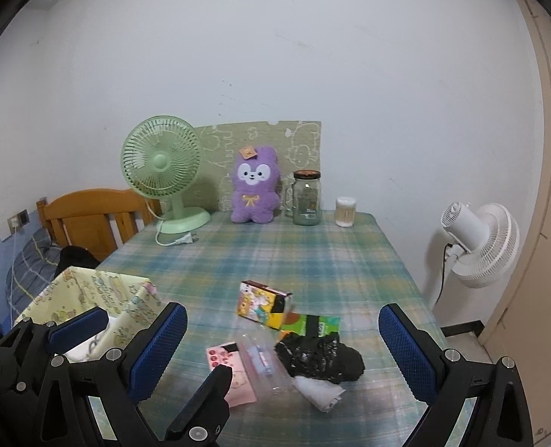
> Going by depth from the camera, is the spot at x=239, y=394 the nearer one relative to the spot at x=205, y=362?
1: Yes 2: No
1: Yes
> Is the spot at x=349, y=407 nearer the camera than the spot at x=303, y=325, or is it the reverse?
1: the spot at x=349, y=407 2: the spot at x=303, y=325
1: the spot at x=349, y=407
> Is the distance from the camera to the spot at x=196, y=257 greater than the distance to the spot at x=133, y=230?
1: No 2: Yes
1: No
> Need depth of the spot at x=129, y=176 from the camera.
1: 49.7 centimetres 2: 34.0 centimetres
1: 49.7 centimetres
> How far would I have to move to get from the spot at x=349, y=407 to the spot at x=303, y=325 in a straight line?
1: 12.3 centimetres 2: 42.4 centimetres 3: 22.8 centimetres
1: 12.3 centimetres
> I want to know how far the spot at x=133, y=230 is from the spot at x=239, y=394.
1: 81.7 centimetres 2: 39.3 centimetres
1: 81.7 centimetres
